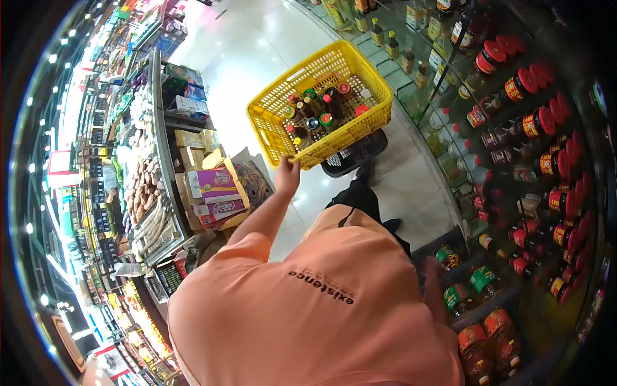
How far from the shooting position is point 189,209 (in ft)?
3.799

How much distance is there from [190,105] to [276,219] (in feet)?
7.131

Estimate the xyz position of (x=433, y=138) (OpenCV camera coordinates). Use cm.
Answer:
(73.4, -36.1, 103.7)

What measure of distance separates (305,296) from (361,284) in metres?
0.097

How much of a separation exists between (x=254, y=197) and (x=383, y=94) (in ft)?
3.803

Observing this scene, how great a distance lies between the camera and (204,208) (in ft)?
3.906

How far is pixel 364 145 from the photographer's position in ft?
4.614

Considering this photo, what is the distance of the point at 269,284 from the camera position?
0.216 metres

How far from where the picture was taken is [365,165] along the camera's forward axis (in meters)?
1.400

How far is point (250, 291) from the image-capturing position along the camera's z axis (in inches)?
7.77

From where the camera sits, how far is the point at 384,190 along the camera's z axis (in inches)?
58.20

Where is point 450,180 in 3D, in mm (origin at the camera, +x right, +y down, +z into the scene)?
(828, -99, 1005)

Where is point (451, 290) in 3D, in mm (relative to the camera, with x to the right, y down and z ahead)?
(676, 470, 729)

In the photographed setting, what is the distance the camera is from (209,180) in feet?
4.153

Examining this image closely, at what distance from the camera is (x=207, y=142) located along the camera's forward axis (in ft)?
5.826

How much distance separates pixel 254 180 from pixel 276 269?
1.418 metres

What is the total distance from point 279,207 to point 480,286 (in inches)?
37.64

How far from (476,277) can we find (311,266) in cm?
95.0
